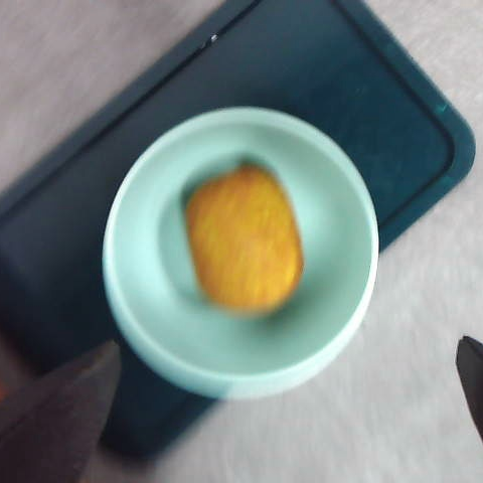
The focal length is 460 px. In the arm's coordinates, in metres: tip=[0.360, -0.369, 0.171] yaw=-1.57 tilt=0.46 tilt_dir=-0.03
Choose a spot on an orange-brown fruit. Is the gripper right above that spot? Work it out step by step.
Orange-brown fruit: at (243, 252)
Where the gripper would land: (290, 321)
Error right in the image ≈ -0.023 m
Error up in the image ≈ 0.034 m
Image right, in the arm's axes = (cos(yaw), sin(yaw)) = (cos(-1.57), sin(-1.57)) = (0.001, -1.000)
Image up, in the arm's axes = (-sin(yaw), cos(yaw)) = (1.000, 0.001)
Move = error right * image right + error up * image up = -0.023 * (0.001, -1.000) + 0.034 * (1.000, 0.001) = (0.034, 0.023) m
Goal = tip + move = (0.360, -0.369) + (0.034, 0.023) = (0.394, -0.346) m
Length of the move = sqrt(0.034^2 + 0.023^2) = 0.041 m
Lined up (within 0.02 m)? 0.041 >= 0.02, so no
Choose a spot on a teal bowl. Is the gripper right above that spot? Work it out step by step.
Teal bowl: at (153, 332)
Where the gripper would land: (290, 321)
Error right in the image ≈ -0.064 m
Error up in the image ≈ -0.003 m
Image right, in the arm's axes = (cos(yaw), sin(yaw)) = (cos(-1.57), sin(-1.57)) = (0.001, -1.000)
Image up, in the arm's axes = (-sin(yaw), cos(yaw)) = (1.000, 0.001)
Move = error right * image right + error up * image up = -0.064 * (0.001, -1.000) + (-0.003) * (1.000, 0.001) = (-0.003, 0.064) m
Goal = tip + move = (0.360, -0.369) + (-0.003, 0.064) = (0.357, -0.305) m
Length of the move = sqrt((-0.003)^2 + 0.064^2) = 0.064 m
Lined up (within 0.02 m)? 0.064 >= 0.02, so no
